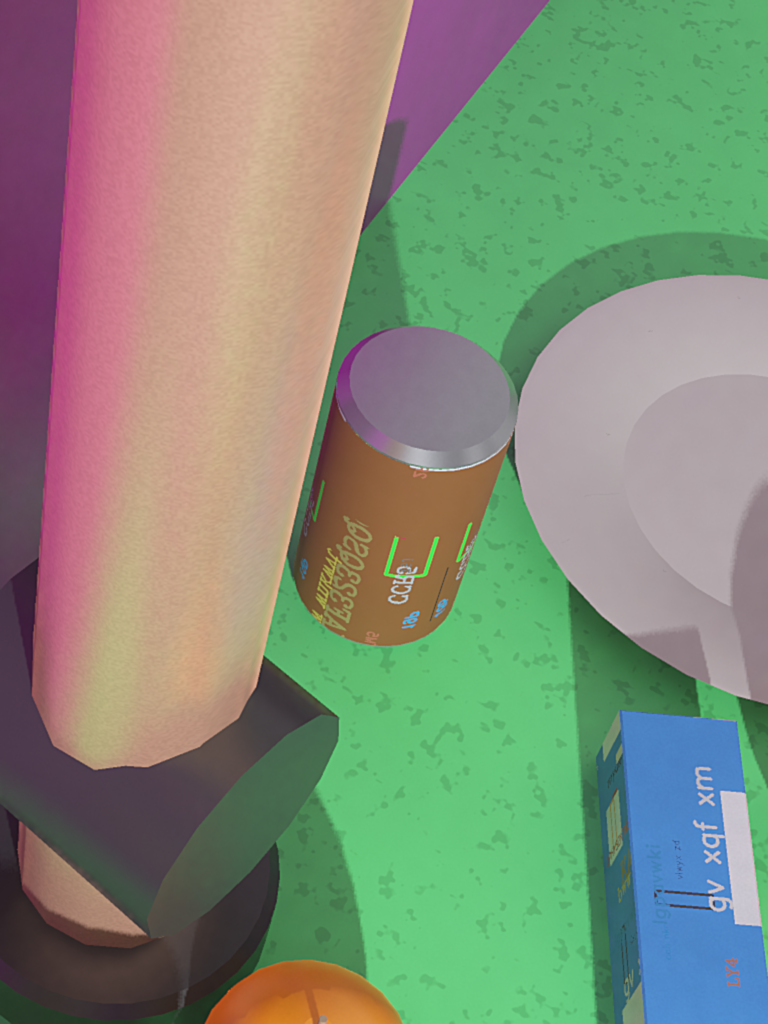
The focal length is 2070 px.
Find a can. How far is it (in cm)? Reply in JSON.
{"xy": [402, 483], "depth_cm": 72.8}
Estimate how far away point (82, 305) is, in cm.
45.7
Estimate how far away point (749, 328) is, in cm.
94.0
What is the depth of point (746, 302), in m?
0.946
